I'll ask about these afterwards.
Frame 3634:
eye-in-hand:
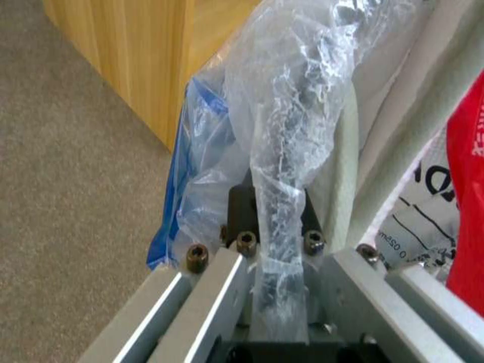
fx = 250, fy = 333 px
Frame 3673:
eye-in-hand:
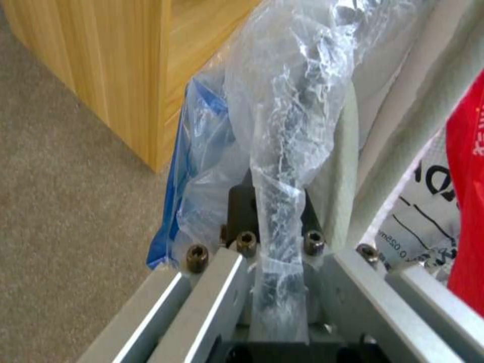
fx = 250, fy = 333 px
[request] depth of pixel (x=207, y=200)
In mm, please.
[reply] 175 mm
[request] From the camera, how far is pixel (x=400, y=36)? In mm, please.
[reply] 124 mm
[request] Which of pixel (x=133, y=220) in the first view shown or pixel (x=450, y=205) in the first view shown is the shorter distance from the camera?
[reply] Pixel (x=450, y=205) in the first view shown
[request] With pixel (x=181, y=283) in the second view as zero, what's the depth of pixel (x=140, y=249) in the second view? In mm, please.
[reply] 318 mm
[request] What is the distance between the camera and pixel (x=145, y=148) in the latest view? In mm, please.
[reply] 443 mm
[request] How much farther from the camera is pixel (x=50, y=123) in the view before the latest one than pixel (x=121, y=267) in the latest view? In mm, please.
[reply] 62 mm
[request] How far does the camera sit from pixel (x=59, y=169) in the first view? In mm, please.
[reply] 408 mm
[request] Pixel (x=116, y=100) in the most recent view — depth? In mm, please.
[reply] 421 mm
